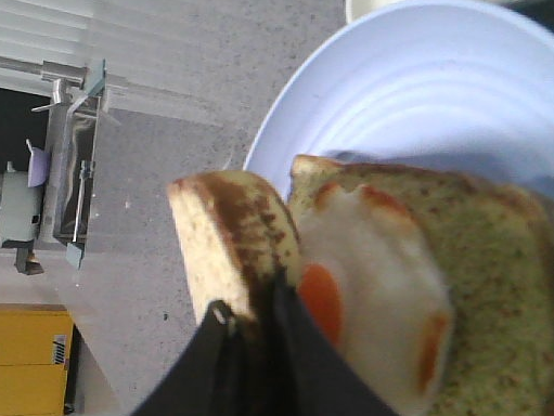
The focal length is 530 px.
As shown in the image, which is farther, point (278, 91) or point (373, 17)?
point (278, 91)

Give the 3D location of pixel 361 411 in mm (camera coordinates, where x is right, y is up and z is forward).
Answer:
(11, -27, 73)

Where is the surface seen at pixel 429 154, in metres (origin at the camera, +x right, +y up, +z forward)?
(0.054, 0.019, 0.193)

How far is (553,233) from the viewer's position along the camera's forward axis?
0.450 feet

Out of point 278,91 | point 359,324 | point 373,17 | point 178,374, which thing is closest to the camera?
point 178,374

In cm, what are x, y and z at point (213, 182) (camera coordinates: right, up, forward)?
(-1.4, 0.5, 11.4)

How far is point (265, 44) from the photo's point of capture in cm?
32.4

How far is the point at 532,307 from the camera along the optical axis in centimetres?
13.5

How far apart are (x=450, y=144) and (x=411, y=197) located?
0.04 metres

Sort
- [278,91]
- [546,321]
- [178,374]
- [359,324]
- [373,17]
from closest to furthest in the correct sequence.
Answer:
[178,374], [546,321], [359,324], [373,17], [278,91]

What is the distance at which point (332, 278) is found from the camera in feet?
0.59

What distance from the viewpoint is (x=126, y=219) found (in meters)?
0.59

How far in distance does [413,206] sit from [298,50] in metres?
0.15

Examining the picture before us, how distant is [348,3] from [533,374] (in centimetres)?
17.1

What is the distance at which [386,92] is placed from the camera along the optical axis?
21.5 cm

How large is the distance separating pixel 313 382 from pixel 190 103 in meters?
0.38

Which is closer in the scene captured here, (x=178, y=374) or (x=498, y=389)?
(x=178, y=374)

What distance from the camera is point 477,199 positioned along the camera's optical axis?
0.15 meters

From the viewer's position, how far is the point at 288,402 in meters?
0.09

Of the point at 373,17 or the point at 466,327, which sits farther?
the point at 373,17

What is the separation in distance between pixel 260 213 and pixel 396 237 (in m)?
0.06

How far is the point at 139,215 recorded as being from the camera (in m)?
0.55

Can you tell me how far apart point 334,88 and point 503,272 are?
11.6cm
